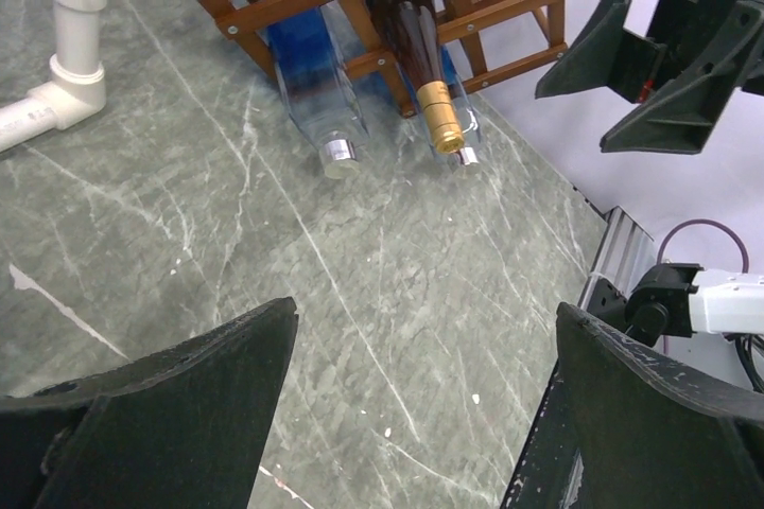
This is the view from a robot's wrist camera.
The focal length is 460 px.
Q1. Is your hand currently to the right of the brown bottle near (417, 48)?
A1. yep

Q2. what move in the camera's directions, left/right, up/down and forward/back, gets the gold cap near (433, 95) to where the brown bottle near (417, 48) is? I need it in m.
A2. 0.015 to the left, 0.049 up, 0.011 forward

